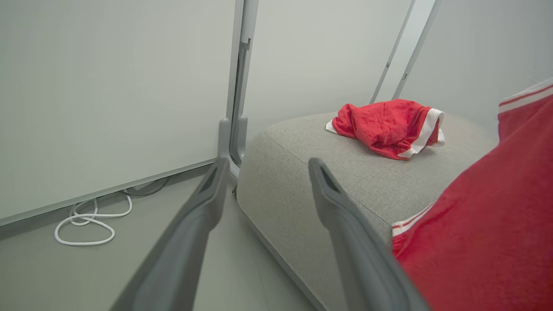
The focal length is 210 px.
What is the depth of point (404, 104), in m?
0.416
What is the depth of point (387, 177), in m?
0.355
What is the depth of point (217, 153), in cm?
78.6
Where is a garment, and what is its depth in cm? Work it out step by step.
Pixel: (396, 124)
Edge pixels: (385, 101), (385, 156)
Size in pixels = 156 - 101 = 55 px
Physical size ≈ 11.0 cm
Distance = focal length × physical size / size in pixels = 210 × 11.0 / 55 = 42.0 cm
